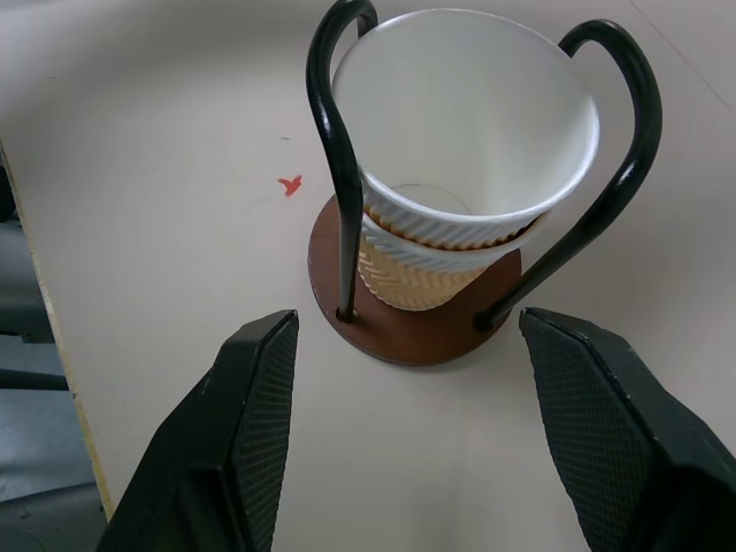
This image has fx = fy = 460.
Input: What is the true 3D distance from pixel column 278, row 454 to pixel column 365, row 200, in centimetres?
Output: ~7.5 cm
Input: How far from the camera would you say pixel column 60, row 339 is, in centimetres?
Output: 21.2 cm.
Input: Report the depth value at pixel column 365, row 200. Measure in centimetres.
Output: Somewhere near 13.0 cm.
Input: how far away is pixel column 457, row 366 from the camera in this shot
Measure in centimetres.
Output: Looks like 21.5 cm.
